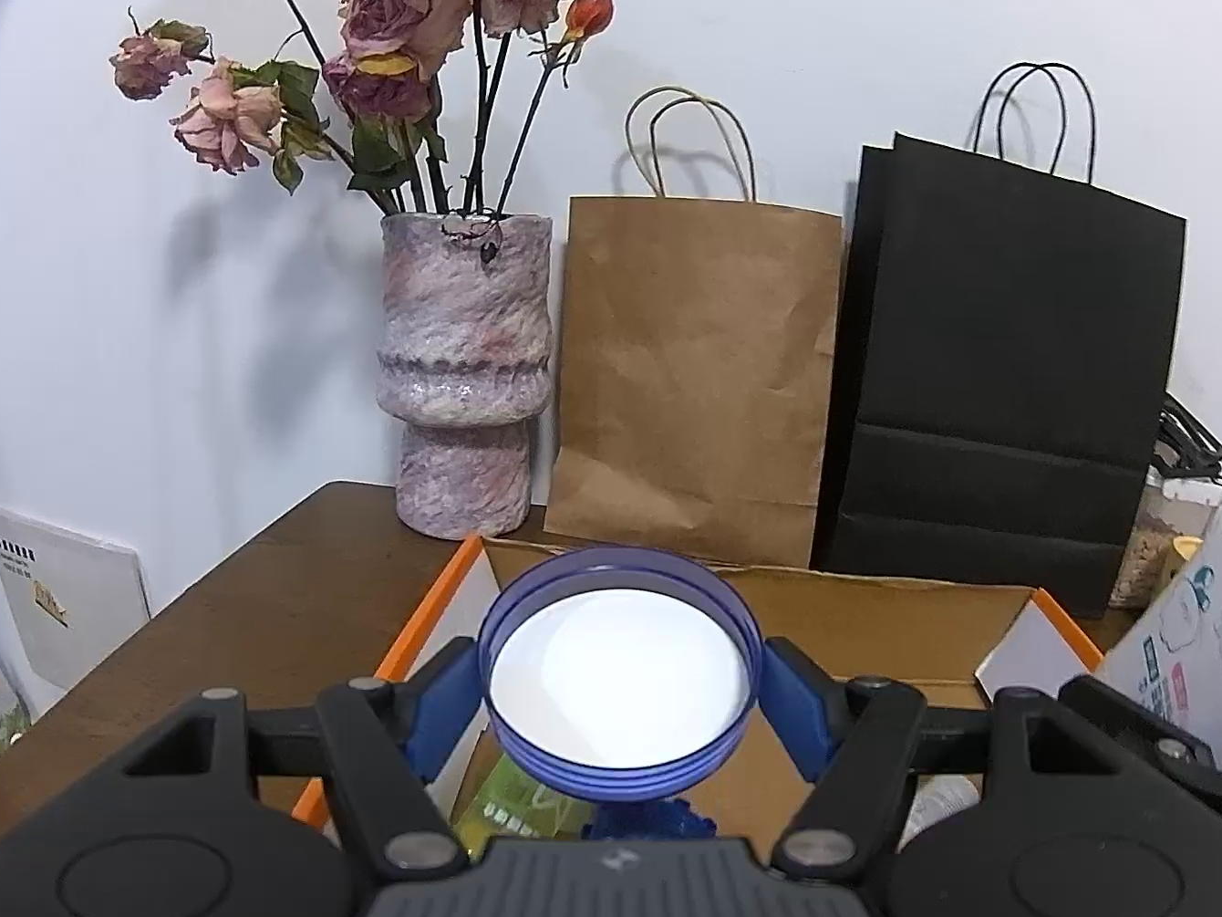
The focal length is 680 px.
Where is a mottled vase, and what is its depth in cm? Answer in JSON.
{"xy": [469, 330], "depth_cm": 43.5}
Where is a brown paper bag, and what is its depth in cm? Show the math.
Pixel: (697, 310)
Endpoints: (563, 312), (834, 336)
Size in the image = √((834 − 563)² + (336 − 312)²) = 272 px
Physical size ≈ 20.4 cm
Distance = focal length × physical size / size in the image = 680 × 20.4 / 272 = 51.0 cm
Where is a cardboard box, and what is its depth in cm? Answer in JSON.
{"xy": [935, 635], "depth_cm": 35.8}
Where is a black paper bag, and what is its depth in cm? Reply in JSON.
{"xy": [1005, 327], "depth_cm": 40.2}
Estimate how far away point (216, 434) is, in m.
0.632
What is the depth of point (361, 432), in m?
0.607
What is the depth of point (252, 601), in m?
0.392
